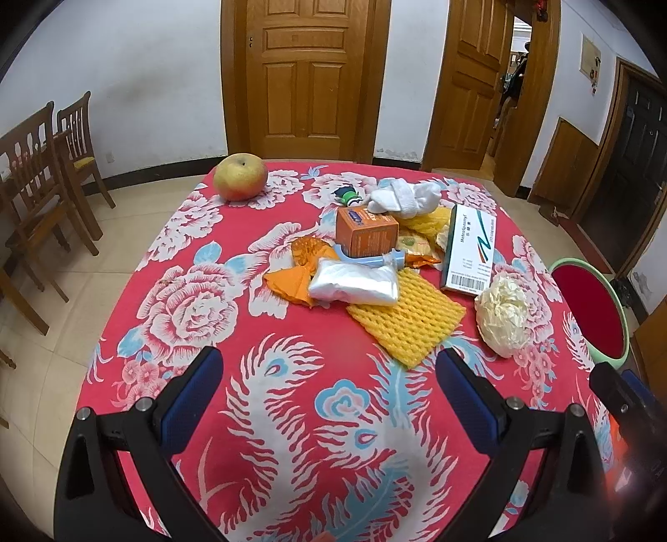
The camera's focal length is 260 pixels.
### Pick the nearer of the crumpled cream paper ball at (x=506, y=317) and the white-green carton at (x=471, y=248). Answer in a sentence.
Between the crumpled cream paper ball at (x=506, y=317) and the white-green carton at (x=471, y=248), the one more in the foreground is the crumpled cream paper ball.

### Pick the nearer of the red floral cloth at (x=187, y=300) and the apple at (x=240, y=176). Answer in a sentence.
Between the red floral cloth at (x=187, y=300) and the apple at (x=240, y=176), the one more in the foreground is the red floral cloth.

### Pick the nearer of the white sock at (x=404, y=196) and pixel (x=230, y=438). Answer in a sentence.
Between the white sock at (x=404, y=196) and pixel (x=230, y=438), the one more in the foreground is pixel (x=230, y=438).

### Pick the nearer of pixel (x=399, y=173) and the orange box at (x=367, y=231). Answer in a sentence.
Between pixel (x=399, y=173) and the orange box at (x=367, y=231), the one more in the foreground is the orange box at (x=367, y=231).

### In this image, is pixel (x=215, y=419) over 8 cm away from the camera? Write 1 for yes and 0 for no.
1

